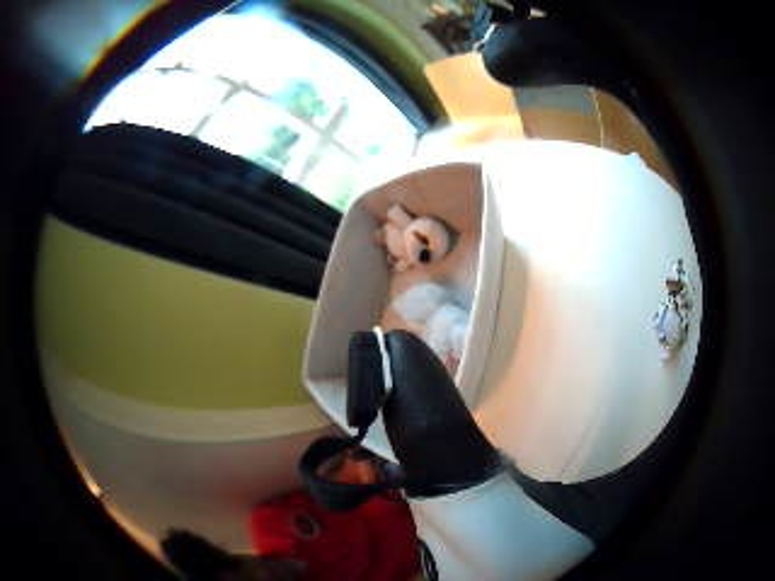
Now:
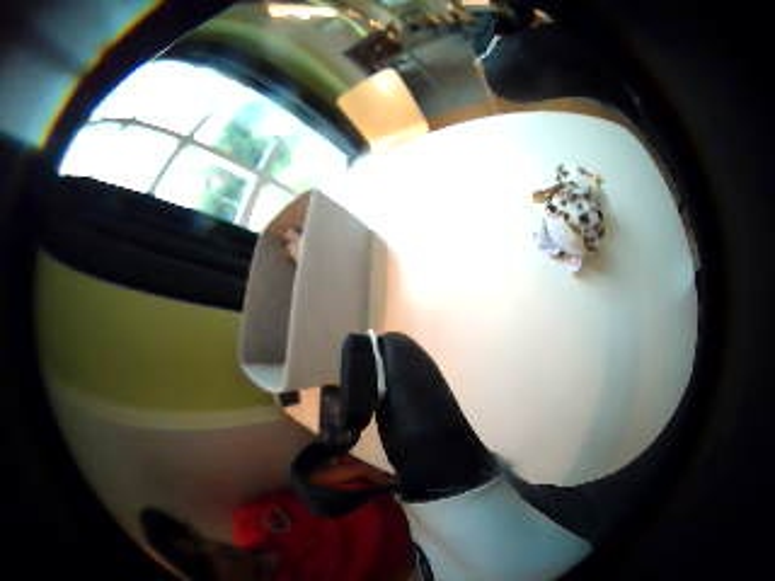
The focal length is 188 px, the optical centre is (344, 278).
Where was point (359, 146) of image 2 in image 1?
[432, 120]
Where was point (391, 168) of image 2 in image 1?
[526, 170]
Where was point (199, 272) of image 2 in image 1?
[248, 244]
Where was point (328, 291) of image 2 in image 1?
[480, 338]
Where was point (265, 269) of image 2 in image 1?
[348, 262]
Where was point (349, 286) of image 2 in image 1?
[490, 325]
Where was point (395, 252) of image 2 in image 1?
[537, 289]
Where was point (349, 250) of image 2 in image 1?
[498, 276]
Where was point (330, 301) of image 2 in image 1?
[478, 350]
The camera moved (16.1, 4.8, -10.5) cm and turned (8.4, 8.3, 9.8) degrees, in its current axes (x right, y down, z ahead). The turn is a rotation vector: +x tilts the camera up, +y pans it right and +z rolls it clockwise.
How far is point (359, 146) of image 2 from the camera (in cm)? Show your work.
In image 1: (432, 120)
Lens distortion: too large to triangulate
Depth by eye ≈ 137.0 cm
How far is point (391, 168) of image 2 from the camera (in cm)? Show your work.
In image 1: (526, 170)
Lens distortion: too large to triangulate
Depth by eye ≈ 41.5 cm
